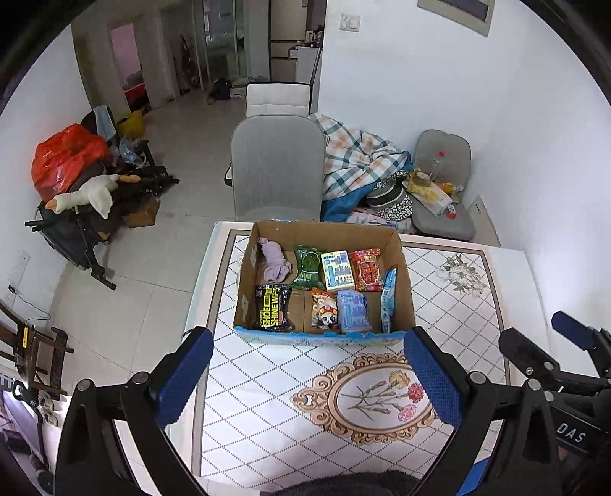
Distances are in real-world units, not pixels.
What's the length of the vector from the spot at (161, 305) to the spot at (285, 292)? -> 1.099 m
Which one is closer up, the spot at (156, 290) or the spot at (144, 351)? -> the spot at (144, 351)
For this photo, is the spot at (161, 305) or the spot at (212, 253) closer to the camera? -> the spot at (212, 253)
